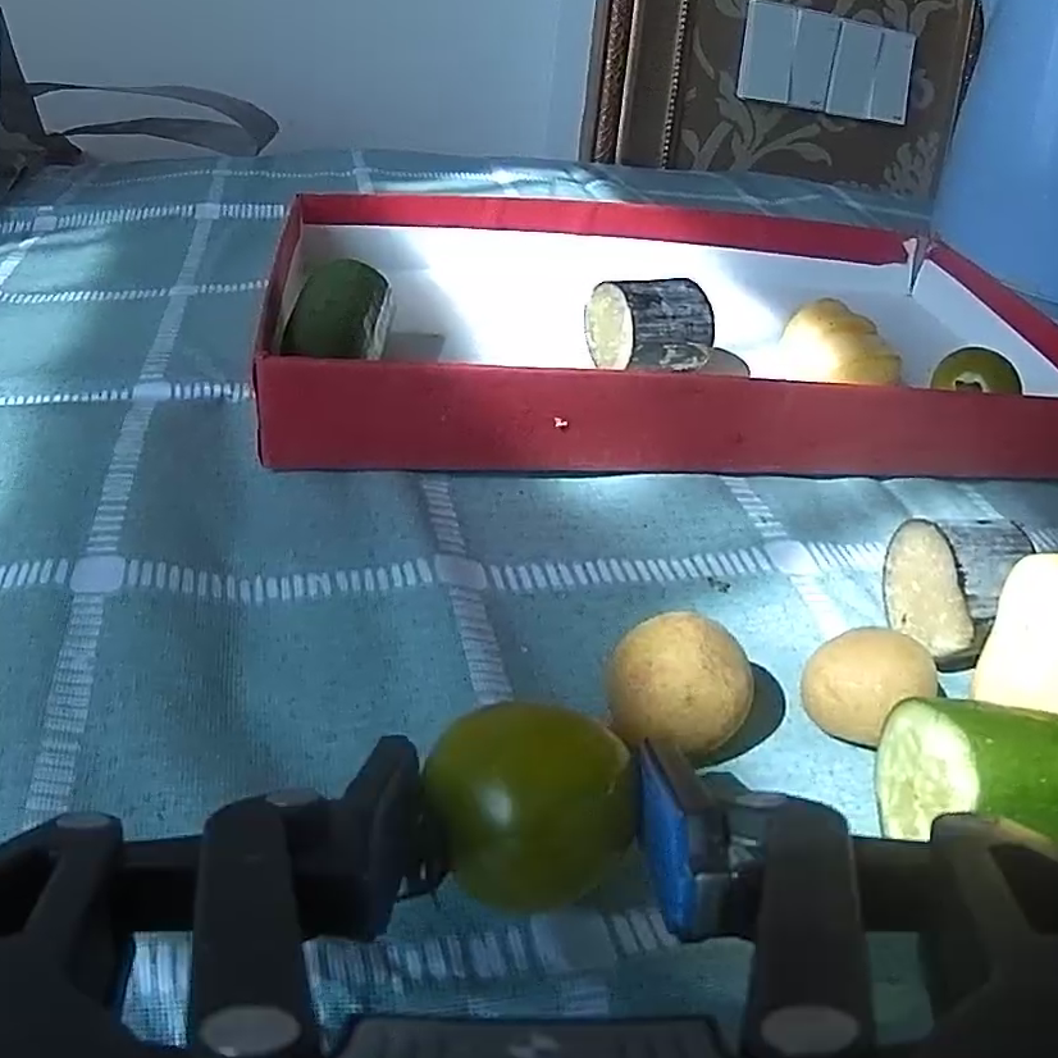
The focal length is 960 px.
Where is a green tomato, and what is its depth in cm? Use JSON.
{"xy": [528, 821], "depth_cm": 13.1}
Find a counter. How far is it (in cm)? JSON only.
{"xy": [49, 506], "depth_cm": 23.1}
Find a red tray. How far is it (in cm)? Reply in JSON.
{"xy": [692, 441], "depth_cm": 27.4}
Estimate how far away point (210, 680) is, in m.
0.19
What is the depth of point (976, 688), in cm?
19.4
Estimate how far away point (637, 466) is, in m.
0.28
